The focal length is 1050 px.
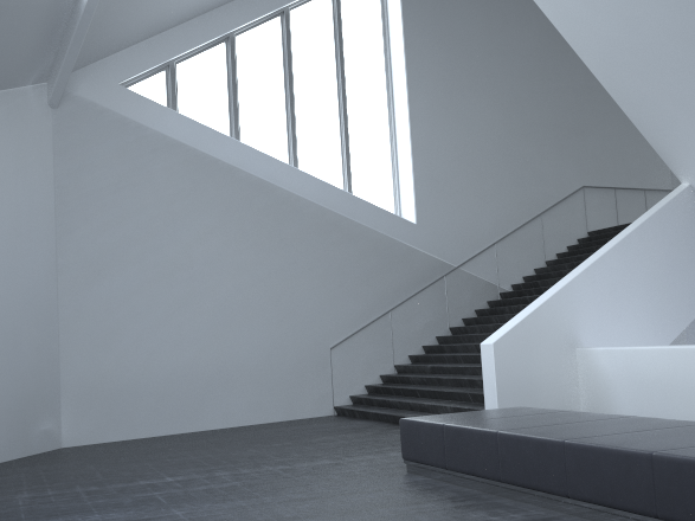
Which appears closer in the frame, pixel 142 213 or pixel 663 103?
pixel 663 103

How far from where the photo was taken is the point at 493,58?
23.6 m

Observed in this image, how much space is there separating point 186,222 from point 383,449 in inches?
273

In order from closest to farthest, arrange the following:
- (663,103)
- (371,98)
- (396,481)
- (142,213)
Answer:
(396,481) → (663,103) → (142,213) → (371,98)

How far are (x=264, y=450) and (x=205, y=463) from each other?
126 centimetres

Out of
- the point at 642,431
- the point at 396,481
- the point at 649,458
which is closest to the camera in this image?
the point at 649,458

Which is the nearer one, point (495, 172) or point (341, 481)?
point (341, 481)

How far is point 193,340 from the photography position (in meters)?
18.8

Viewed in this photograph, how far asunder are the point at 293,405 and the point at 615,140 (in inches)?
441

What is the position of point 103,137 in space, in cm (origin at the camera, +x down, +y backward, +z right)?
(-211, -1814, -417)

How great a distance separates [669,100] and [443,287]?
7797 millimetres

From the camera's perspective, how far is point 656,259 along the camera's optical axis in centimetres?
1689

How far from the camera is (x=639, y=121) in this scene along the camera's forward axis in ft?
55.6

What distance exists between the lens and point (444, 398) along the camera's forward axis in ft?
56.3

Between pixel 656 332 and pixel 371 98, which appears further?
pixel 371 98

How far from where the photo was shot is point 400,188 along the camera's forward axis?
876 inches

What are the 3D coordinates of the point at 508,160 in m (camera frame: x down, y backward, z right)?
(-2.26, -23.53, 3.64)

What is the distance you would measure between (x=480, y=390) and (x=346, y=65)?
8.47 meters

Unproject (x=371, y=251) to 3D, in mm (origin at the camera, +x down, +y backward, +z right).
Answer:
(-183, -21119, 481)

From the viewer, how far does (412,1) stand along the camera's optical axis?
2238 cm

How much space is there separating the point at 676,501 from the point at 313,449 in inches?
315

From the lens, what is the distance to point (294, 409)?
19784 mm

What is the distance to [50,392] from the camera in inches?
671
